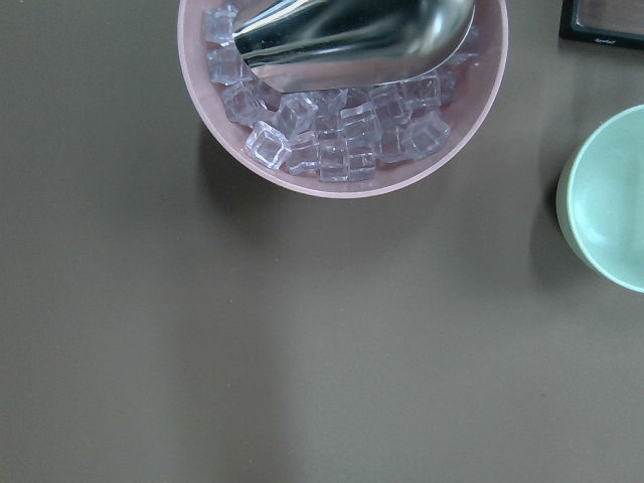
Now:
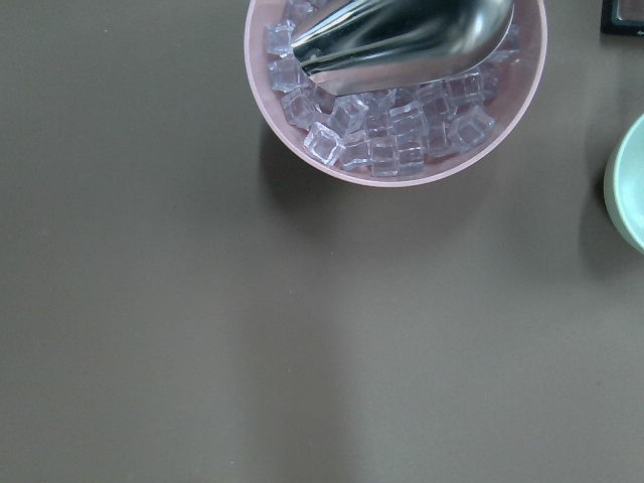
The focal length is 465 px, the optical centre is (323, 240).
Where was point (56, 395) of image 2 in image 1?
out of view
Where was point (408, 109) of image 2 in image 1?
[360, 111]
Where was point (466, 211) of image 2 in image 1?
[418, 219]
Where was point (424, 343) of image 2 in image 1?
[371, 356]
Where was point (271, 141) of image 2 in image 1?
[209, 138]
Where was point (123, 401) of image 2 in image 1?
[41, 421]
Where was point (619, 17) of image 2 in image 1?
[578, 23]
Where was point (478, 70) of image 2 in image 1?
[435, 73]
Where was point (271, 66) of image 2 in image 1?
[210, 56]
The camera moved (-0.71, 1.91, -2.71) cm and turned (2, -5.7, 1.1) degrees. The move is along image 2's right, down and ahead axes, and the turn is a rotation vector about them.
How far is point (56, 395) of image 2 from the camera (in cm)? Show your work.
Same point in image 1: out of view, so can't triangulate
Estimated depth ≈ 42.1 cm
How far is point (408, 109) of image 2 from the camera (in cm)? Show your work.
Same point in image 1: (360, 111)
Lens distortion: small
Corrected for the turn = (360, 111) rotated by (-2, 5.7, -1.1) degrees = (404, 126)
Shift in y = 126 - 109 = 17 px
Pixels from centre = 126 - 240 = -114 px
Depth = (focal length · move down - pixels from centre · move ahead) / shift = (465 · 1.91 - (-114) · (-2.71)) / 17 = (888.15 - 308.94) / 17 = 579.21 / 17 = 34.1 cm
